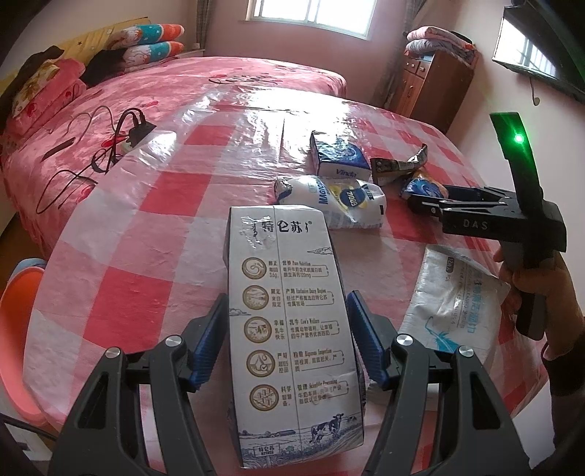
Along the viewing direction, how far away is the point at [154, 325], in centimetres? I'd estimate 10.9 cm.
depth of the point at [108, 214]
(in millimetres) It's 136 mm away.
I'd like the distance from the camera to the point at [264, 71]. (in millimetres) It's roughly 911 mm from the lens.
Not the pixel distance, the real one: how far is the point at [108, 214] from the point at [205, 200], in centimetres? Around 8.6 cm, point to point.
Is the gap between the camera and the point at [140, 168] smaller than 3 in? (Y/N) N
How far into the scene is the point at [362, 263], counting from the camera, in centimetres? The camera is 16.0 cm from the point at [362, 263].
